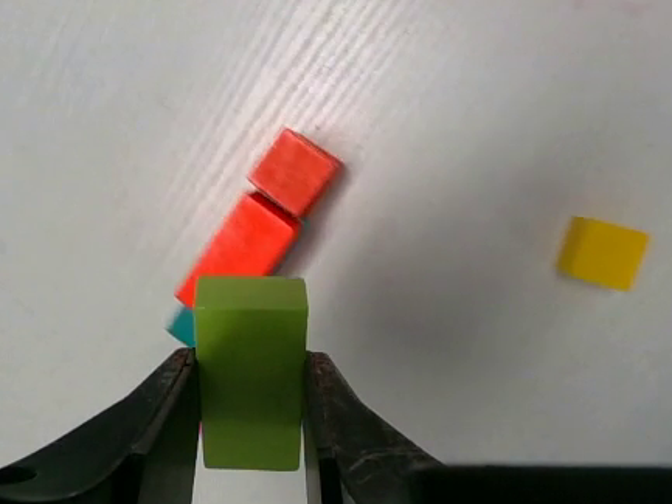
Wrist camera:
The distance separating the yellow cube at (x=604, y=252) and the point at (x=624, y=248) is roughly 0.3 in.
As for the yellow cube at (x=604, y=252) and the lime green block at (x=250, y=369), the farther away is the yellow cube.
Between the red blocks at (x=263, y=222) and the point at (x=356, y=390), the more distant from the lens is the point at (x=356, y=390).
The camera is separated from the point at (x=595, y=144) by 10.9 in.
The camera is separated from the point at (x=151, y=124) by 11.3 in.
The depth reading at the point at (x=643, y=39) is 10.6 in.
